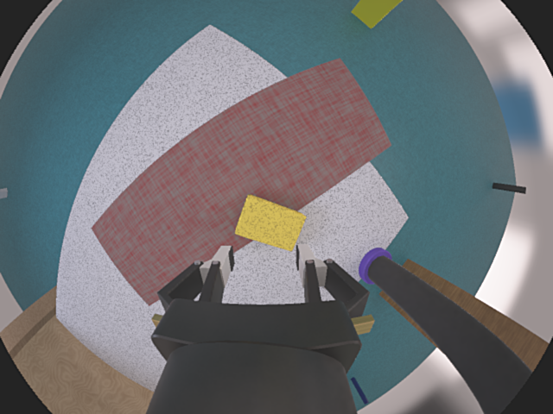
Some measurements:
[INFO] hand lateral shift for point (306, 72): right by 7cm
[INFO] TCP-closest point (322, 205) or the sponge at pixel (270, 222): the sponge at pixel (270, 222)
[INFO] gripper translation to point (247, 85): left by 4cm, then up by 22cm, then forward by 19cm
